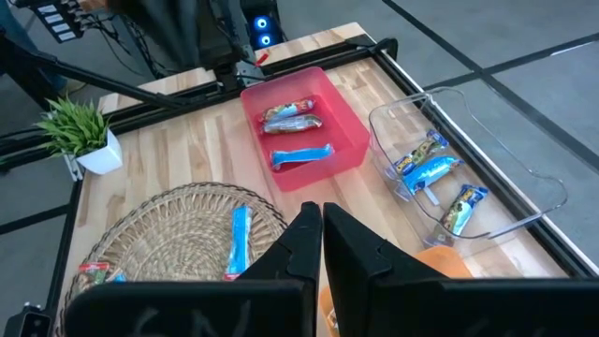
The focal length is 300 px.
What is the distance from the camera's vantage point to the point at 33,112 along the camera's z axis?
7.532ft

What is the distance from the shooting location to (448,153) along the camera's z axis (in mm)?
555

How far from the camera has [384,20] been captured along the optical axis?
2566 mm

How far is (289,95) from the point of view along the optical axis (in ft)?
2.290

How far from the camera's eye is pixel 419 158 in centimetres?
52.8

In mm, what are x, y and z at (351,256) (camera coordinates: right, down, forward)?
(13, 21, 71)

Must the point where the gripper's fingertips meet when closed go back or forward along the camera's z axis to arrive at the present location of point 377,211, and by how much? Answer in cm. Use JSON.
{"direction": "forward", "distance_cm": 39.6}

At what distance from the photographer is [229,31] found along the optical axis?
0.638 m

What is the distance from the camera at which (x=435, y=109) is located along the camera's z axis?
0.612 m

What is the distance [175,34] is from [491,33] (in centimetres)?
267.9

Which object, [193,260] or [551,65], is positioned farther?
[551,65]

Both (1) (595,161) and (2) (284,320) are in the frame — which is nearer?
(2) (284,320)

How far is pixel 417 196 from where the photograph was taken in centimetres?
50.9

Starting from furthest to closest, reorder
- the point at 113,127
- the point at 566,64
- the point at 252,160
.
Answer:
the point at 566,64
the point at 113,127
the point at 252,160

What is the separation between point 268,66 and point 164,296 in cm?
80.0

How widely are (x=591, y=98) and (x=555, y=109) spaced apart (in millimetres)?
228

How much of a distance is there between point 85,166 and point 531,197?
2.632ft

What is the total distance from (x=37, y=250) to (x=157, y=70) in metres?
1.108

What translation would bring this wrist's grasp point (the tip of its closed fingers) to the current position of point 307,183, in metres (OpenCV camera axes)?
(0.008, 0.014, 0.444)

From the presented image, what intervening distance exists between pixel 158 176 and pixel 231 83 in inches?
10.75

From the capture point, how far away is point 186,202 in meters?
0.565

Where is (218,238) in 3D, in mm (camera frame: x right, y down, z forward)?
(-131, 120, 508)

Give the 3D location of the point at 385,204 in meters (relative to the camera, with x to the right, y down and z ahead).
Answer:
(0.147, 0.064, 0.510)

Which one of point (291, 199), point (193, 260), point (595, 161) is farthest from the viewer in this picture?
point (595, 161)

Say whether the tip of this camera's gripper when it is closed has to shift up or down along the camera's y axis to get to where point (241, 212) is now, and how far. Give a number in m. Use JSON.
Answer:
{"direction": "down", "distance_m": 0.059}

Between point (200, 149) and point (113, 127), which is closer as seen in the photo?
point (200, 149)

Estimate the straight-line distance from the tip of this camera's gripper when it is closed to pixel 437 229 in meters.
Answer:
0.406
